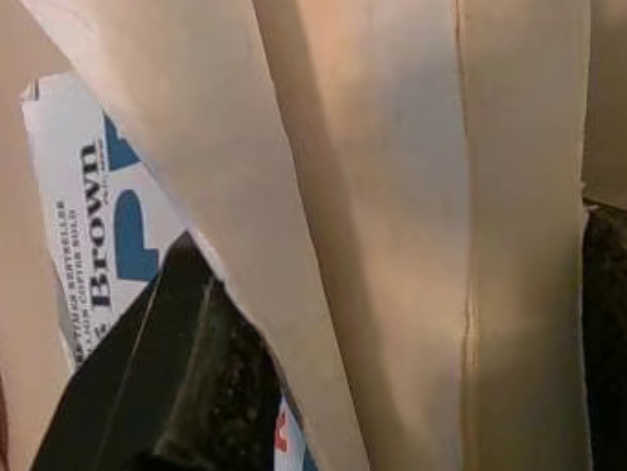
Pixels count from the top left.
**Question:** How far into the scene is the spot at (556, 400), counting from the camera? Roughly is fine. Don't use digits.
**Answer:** Eight centimetres.

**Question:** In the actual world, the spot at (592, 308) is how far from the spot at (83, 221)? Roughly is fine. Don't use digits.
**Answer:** Fifteen centimetres.

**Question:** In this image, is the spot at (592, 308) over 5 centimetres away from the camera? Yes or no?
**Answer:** Yes.

